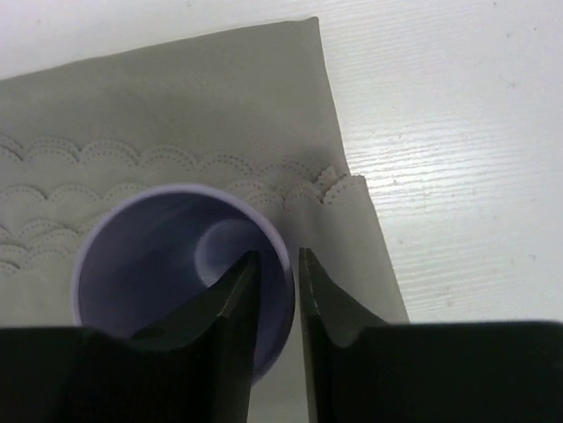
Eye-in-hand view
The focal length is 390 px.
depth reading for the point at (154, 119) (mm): 234
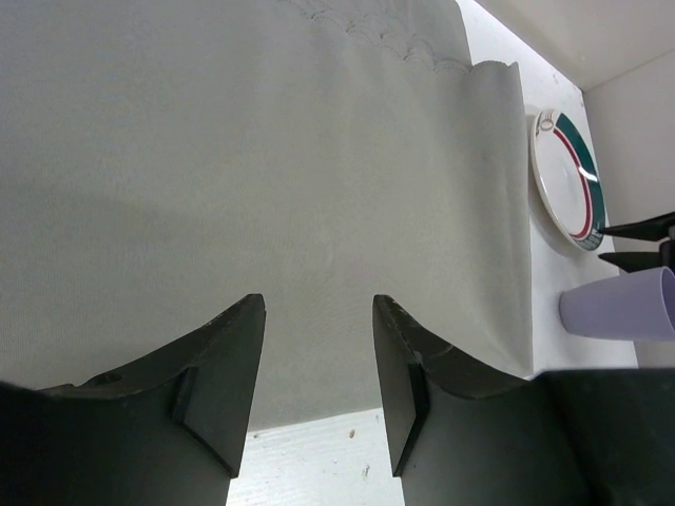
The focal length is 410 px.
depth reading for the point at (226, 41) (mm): 262
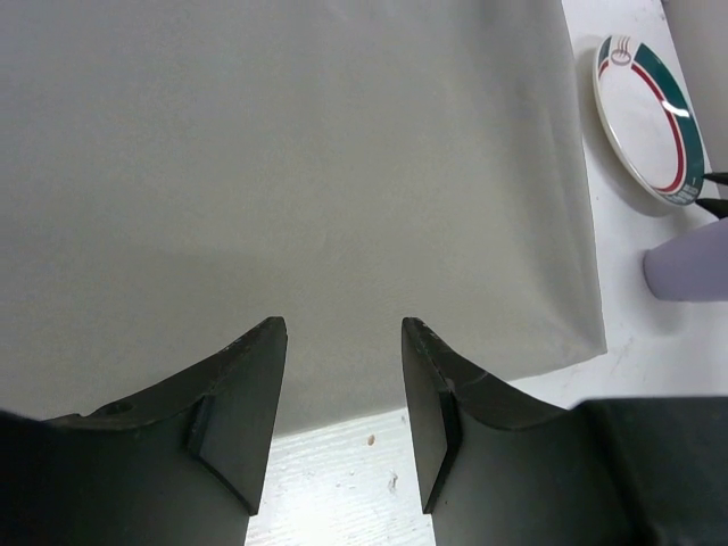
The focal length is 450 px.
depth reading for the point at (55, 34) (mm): 205
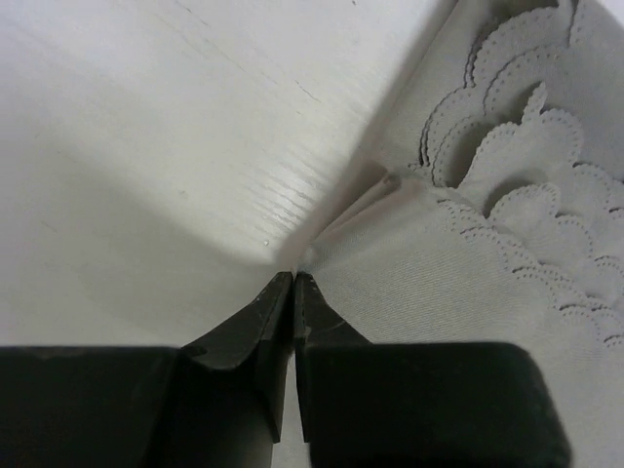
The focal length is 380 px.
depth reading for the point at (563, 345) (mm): 178
